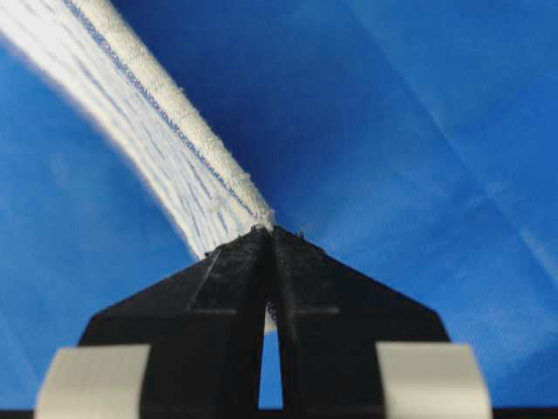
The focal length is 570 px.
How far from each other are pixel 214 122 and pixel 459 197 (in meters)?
0.140

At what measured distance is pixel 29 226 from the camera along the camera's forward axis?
0.311 meters

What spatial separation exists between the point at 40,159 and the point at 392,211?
0.639 feet

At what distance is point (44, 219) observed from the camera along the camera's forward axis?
310 millimetres

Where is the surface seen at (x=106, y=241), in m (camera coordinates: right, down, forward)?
(-0.092, 0.013, 0.309)

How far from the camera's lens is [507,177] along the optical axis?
1.009 ft

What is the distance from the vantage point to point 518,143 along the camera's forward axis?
12.16 inches

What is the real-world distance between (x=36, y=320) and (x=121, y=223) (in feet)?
0.230

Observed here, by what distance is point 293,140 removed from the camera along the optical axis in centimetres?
31.0

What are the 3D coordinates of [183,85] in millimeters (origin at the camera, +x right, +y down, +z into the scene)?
(-51, -73, 313)

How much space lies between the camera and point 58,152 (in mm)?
311

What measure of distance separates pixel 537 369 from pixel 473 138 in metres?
0.128

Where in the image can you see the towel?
(157, 132)

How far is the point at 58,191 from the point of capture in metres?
0.310

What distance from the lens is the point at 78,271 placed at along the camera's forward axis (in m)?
0.309
